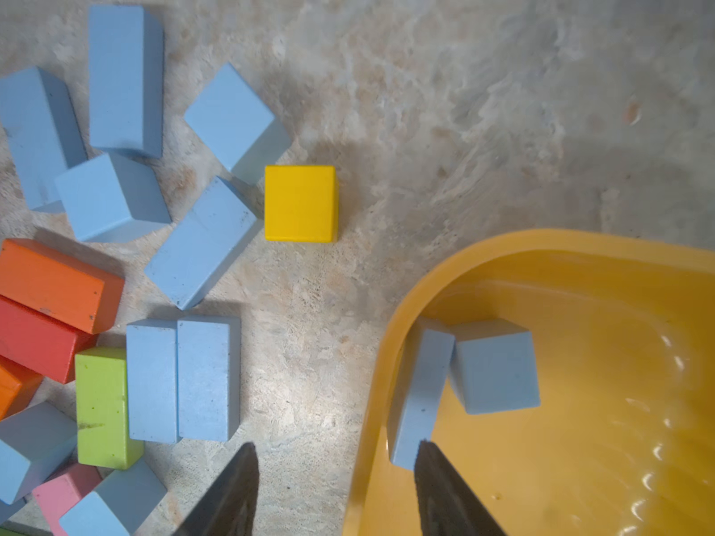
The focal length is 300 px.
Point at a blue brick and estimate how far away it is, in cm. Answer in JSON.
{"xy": [220, 226], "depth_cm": 15.0}
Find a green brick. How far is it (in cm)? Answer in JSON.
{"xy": [107, 447], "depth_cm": 16.9}
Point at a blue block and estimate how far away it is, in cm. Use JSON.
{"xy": [32, 97], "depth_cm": 15.4}
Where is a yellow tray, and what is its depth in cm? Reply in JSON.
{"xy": [646, 445], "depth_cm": 15.0}
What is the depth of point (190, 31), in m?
0.16
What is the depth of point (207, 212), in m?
0.15
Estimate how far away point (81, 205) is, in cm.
14.0
